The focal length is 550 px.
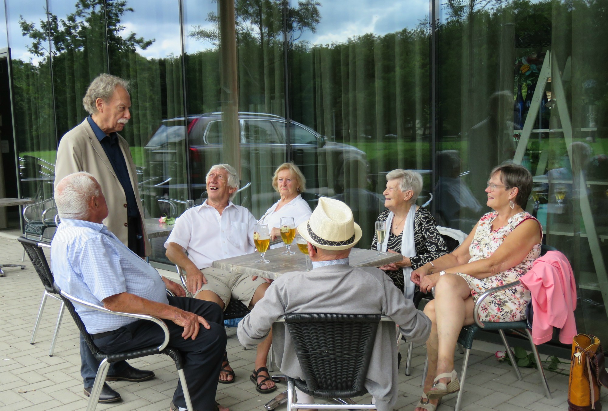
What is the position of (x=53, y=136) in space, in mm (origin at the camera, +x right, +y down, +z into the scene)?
(-4021, -1100, 8844)

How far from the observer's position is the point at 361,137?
16.1 ft

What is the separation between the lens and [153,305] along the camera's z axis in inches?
105

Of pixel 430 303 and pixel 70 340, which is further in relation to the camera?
pixel 70 340

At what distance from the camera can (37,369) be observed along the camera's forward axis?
3750mm

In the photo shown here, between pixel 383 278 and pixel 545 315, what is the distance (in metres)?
1.22

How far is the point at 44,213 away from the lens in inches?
274

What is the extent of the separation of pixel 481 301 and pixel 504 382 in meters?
0.79

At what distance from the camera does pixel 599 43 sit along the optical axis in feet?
11.4

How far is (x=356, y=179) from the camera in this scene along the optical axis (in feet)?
16.5

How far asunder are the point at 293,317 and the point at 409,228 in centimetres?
171

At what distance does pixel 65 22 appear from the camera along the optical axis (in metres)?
8.28

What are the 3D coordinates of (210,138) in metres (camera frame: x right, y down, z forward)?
(-1.09, -0.79, 6.45)

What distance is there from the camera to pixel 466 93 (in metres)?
4.15

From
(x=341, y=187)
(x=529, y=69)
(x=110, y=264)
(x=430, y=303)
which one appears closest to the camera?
(x=110, y=264)

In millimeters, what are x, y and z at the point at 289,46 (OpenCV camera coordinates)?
(-146, -1580, 5465)

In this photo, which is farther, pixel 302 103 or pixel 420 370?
pixel 302 103

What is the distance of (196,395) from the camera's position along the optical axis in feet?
9.12

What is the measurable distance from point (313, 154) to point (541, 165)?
2.21m

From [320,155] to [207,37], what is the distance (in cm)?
215

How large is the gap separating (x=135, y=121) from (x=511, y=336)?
533 cm

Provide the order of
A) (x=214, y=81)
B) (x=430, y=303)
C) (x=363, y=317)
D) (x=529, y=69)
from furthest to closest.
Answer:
(x=214, y=81), (x=529, y=69), (x=430, y=303), (x=363, y=317)

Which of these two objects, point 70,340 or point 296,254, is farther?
point 70,340
